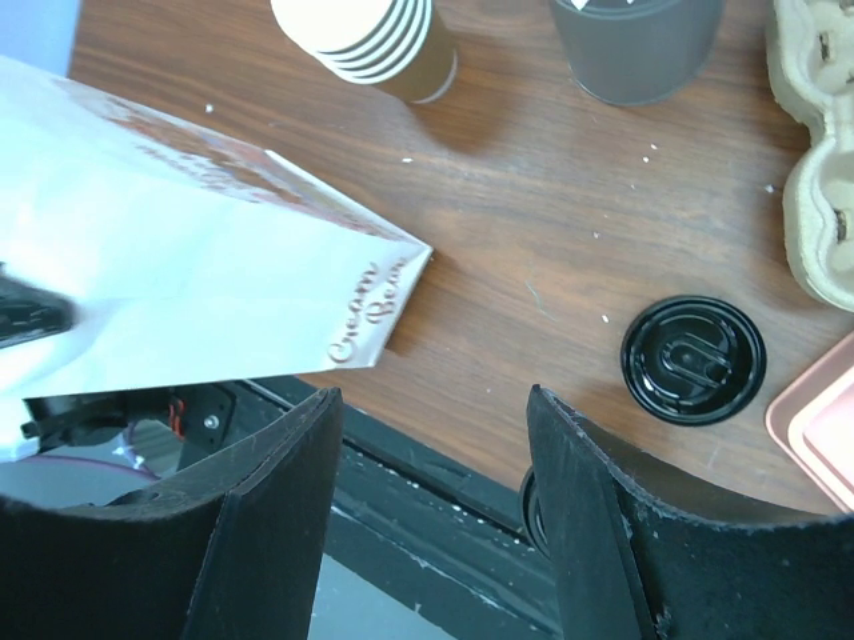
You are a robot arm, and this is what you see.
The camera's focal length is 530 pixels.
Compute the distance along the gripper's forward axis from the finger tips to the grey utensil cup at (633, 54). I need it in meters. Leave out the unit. 0.23
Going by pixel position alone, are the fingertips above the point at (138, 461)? yes
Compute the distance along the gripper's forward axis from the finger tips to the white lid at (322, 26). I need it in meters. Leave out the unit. 0.26
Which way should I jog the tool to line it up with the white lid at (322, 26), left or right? left
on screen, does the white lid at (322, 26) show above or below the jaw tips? above
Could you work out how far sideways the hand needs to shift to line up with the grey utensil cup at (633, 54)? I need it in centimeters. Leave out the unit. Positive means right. +11
